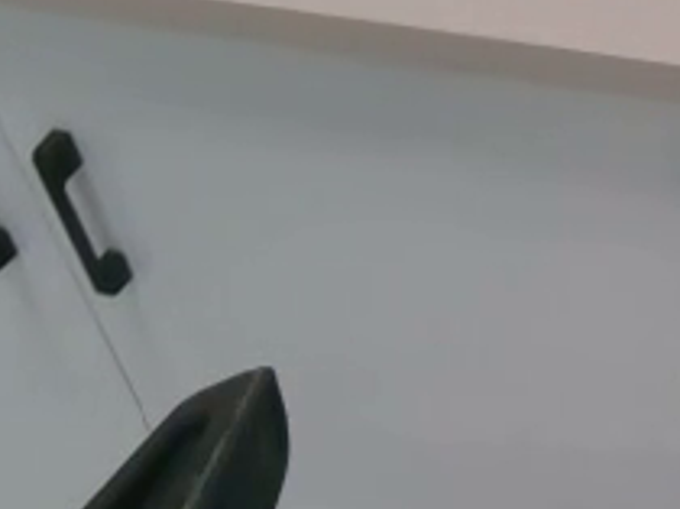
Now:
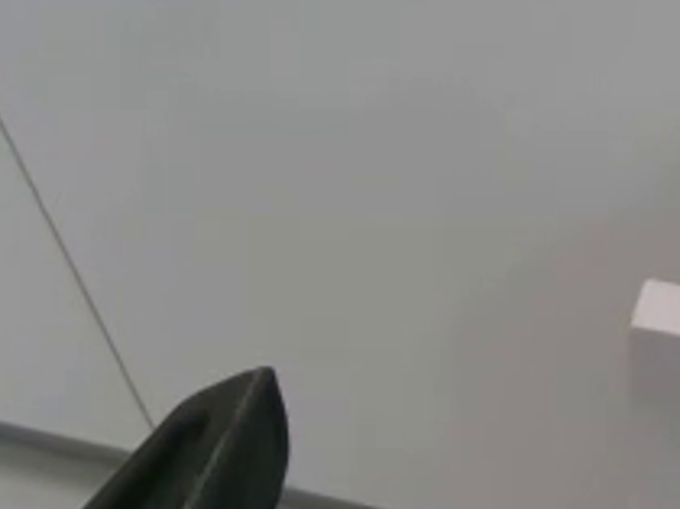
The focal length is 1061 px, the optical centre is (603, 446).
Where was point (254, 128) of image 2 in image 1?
[359, 493]
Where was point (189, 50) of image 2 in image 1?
[318, 453]
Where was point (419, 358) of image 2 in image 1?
out of view
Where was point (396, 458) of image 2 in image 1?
out of view
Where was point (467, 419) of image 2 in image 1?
out of view
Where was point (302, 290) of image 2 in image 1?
out of view
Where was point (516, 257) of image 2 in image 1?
out of view
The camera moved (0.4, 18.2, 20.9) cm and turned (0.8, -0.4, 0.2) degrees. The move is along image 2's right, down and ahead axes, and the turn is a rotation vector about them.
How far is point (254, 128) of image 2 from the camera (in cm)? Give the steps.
In image 1: (359, 493)
Lens distortion: small
Corrected for the turn = (359, 493) rotated by (-0.8, 0.4, -0.2) degrees = (367, 509)
Shift in y = 509 - 128 = 381 px
Pixels from centre = 509 - 446 = 63 px
Depth = (focal length · move down - pixels from centre · move ahead) / shift = (1061 · 18.2 - 63 · 20.9) / 381 = (19310.2 - 1316.7) / 381 = 17993.5 / 381 = 47.2 cm
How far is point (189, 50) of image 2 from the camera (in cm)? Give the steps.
In image 1: (318, 453)
Lens distortion: small
Corrected for the turn = (318, 453) rotated by (-0.8, 0.4, -0.2) degrees = (326, 469)
Shift in y = 469 - 50 = 419 px
Pixels from centre = 469 - 446 = 23 px
Depth = (focal length · move down - pixels from centre · move ahead) / shift = (1061 · 18.2 - 23 · 20.9) / 419 = (19310.2 - 480.7) / 419 = 18829.5 / 419 = 44.9 cm
